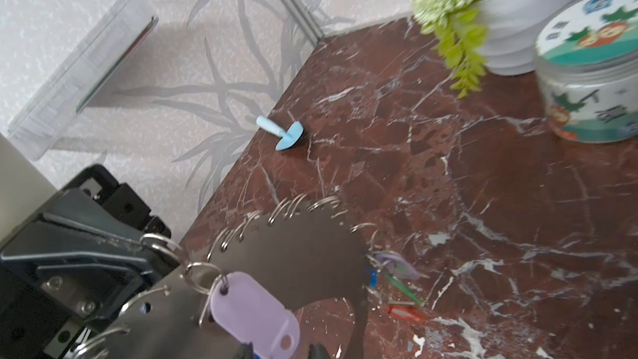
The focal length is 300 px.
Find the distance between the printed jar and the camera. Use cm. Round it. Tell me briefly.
About 22 cm from the camera.
